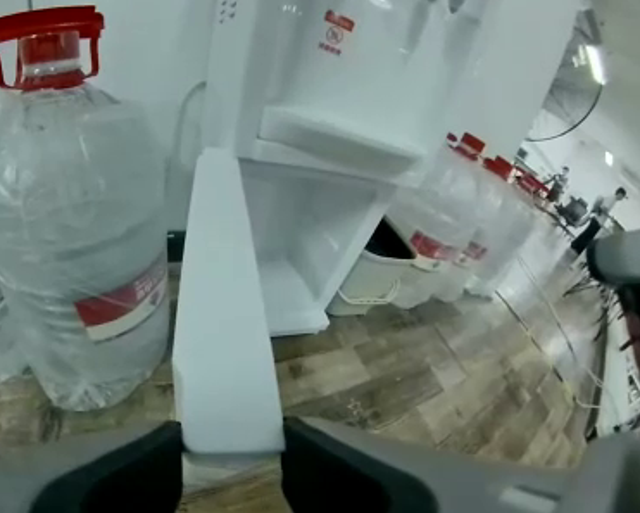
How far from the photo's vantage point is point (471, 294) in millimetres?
1137

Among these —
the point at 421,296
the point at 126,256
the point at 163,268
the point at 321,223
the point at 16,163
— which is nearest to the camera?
the point at 16,163

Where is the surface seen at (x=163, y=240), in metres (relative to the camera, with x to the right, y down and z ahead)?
(-0.209, -0.027, 0.312)

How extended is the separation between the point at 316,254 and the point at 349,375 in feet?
0.938

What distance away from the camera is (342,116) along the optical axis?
31.4 cm

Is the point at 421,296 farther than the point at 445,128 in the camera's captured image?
Yes

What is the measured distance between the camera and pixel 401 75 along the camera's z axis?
1.022 feet

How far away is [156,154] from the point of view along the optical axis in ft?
0.854

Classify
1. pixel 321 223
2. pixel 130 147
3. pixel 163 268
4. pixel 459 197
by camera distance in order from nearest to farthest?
pixel 130 147, pixel 163 268, pixel 321 223, pixel 459 197

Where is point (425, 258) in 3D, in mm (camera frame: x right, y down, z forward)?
(292, 1, 747)

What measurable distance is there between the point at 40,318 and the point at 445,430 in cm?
84.3

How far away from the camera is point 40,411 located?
0.735ft

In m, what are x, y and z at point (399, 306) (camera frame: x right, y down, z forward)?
(0.253, 0.152, 0.839)

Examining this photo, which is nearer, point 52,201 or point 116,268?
point 52,201

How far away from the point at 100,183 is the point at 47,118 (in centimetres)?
7.9

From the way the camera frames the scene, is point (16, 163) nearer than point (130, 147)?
Yes

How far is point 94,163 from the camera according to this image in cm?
17.5

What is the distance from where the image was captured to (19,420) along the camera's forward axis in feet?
0.626

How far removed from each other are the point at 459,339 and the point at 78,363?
103.7cm

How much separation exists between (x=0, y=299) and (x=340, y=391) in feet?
2.150

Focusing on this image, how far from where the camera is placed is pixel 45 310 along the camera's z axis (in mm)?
190

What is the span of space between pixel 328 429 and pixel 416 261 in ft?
2.391

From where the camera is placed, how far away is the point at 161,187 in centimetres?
27.6
